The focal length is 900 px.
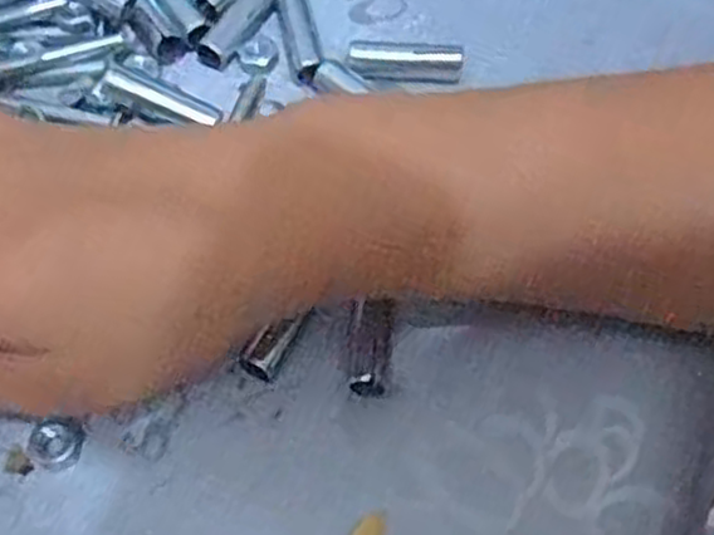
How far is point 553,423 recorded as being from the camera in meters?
0.244

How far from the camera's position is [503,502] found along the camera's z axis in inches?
9.11

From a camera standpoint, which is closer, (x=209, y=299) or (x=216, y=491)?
(x=209, y=299)

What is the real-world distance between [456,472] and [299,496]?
41 mm

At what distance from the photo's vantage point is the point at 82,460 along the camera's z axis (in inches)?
9.44

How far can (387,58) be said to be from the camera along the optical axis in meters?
0.308

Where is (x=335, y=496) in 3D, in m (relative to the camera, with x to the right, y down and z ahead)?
(-0.006, 0.060, 0.235)

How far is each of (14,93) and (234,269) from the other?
15.0 centimetres

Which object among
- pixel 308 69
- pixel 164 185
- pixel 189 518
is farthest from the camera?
pixel 308 69

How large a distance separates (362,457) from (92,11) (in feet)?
0.615

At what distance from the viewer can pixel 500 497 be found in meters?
0.232

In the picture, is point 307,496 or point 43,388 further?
point 307,496

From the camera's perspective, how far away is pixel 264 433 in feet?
0.794

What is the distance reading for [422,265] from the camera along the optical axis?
0.219 m

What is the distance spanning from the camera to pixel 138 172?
203mm

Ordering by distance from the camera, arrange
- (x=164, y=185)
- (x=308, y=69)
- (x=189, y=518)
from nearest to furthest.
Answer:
(x=164, y=185)
(x=189, y=518)
(x=308, y=69)

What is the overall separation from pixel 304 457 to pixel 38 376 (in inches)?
2.87

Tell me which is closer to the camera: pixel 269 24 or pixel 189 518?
pixel 189 518

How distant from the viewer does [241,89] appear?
31.1 centimetres

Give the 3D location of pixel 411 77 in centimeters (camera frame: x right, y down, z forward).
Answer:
(1.9, -6.5, 31.0)

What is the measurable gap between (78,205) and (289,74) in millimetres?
134

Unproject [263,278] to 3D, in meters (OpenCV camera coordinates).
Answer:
(-0.022, 0.002, 0.209)
